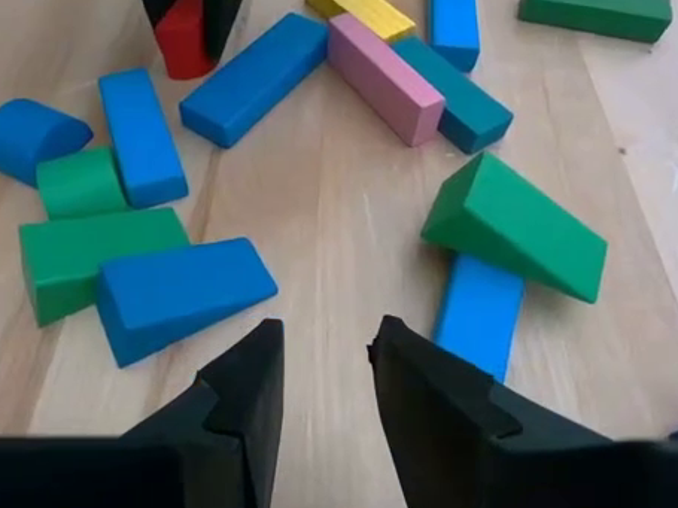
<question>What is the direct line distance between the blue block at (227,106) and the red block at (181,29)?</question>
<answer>0.048 m.</answer>
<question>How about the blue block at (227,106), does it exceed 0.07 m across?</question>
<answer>No.</answer>
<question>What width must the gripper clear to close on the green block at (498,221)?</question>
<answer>0.032 m.</answer>
